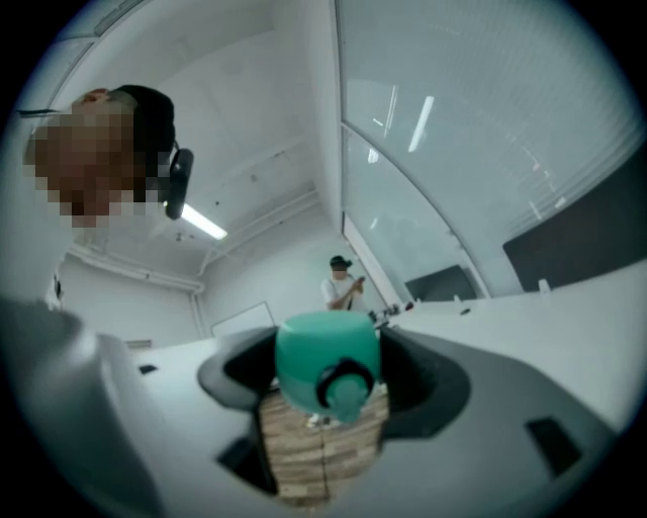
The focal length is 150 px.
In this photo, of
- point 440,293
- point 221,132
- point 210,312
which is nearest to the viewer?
point 440,293

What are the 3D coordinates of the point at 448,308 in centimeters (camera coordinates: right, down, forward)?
(84.4, 36.7, 85.5)

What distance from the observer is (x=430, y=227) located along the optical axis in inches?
33.58

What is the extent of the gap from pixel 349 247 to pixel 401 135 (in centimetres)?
260.6

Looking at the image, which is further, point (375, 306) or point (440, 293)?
point (375, 306)

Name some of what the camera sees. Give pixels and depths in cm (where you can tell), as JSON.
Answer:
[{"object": "strip light", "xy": [205, 222], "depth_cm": 191.0}, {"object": "teal lid", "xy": [320, 348]}]

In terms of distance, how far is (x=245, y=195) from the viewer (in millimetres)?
2702

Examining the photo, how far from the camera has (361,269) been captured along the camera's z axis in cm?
301.2

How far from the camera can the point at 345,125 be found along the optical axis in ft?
3.451

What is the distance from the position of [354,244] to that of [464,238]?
7.592 ft

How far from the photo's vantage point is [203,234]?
9.084 feet

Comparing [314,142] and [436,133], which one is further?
[314,142]

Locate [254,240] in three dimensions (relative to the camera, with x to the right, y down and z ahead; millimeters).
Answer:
(-1832, -376, 3629)

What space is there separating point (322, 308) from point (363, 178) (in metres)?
2.530

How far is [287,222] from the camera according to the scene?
12.077 ft

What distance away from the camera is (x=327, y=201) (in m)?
2.973

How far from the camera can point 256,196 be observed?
9.432 ft

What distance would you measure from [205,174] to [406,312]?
10.899 feet
